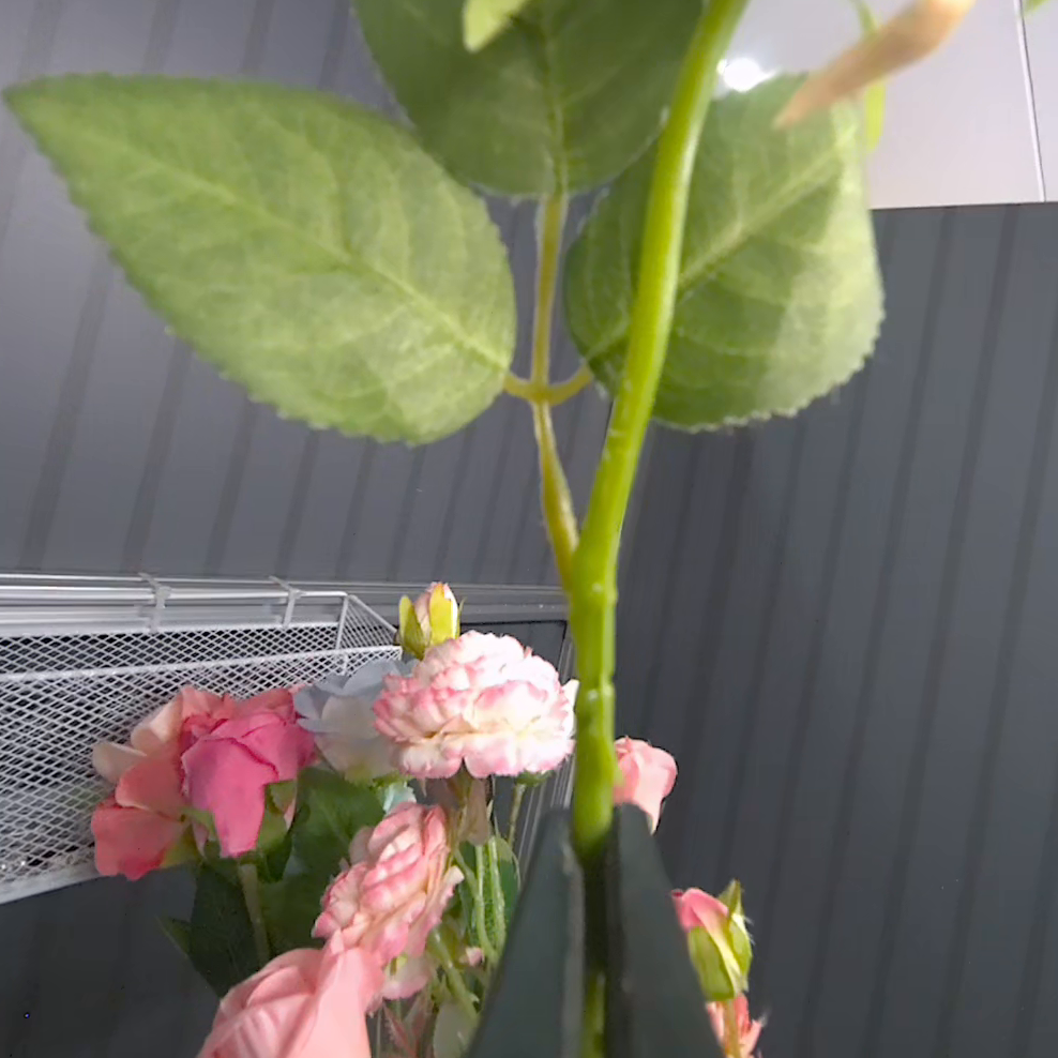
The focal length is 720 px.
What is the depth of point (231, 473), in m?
0.535
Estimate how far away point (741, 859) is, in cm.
77.1
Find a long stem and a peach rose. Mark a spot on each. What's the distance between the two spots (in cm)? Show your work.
Long stem: pixel (591, 589), depth ≈ 8.5 cm
Peach rose: pixel (291, 1017), depth ≈ 21.7 cm
Gap across the image ≈ 17.3 cm
Depth gap = 21.7 - 8.5 = 13.2 cm
Distance = sqrt(gap across the image^2 + depth gap^2) = sqrt(17.3^2 + 13.2^2) = 21.8 cm
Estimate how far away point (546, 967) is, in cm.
6.8
